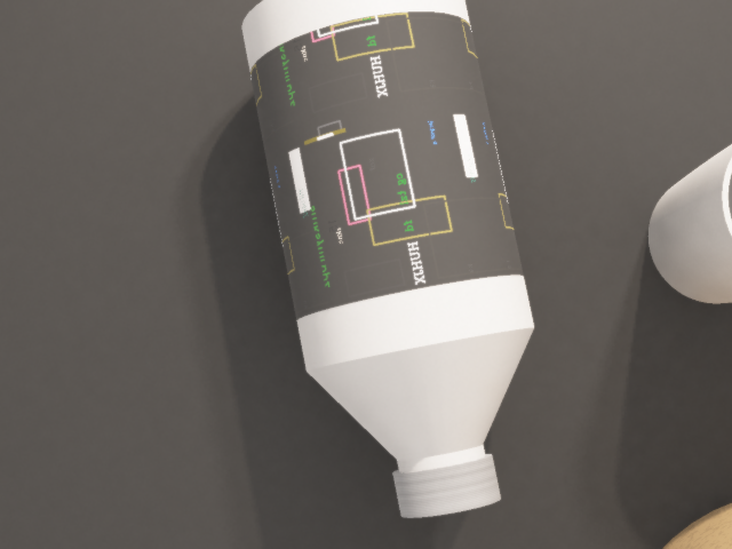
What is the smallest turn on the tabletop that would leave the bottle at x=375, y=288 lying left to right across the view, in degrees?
79
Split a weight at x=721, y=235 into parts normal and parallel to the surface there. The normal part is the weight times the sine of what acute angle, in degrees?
1
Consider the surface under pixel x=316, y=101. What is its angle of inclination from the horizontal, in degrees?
32
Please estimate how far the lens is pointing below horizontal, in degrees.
83
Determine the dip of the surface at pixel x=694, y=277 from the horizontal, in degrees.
88
